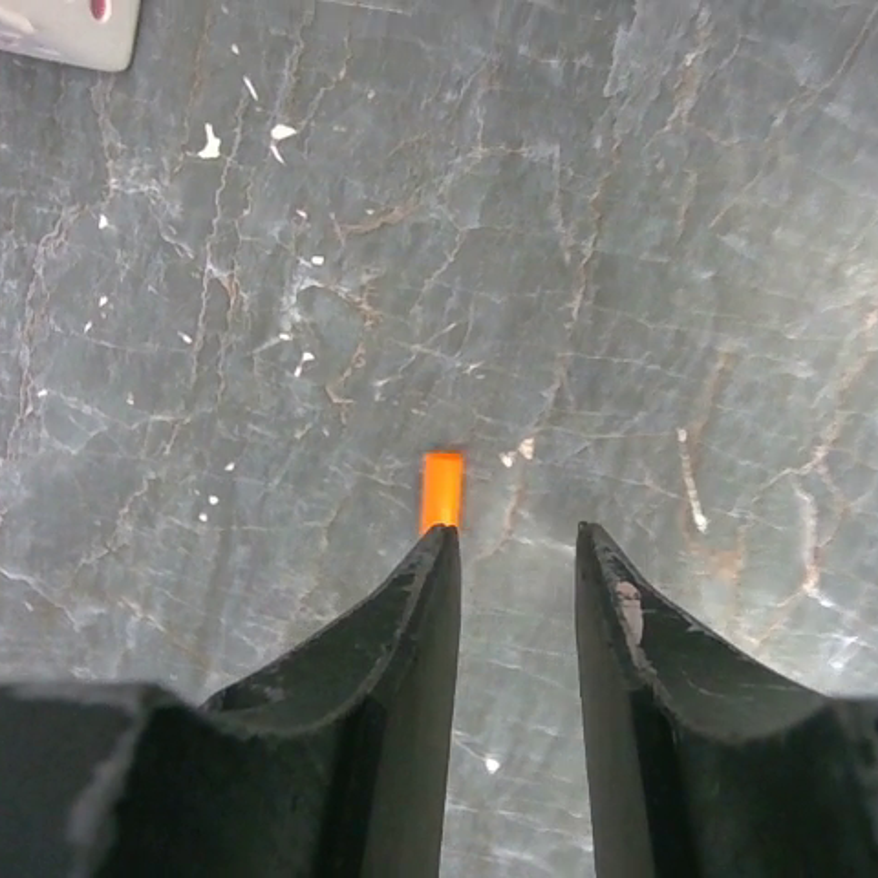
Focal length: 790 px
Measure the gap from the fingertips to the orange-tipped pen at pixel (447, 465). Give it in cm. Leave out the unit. 11.0
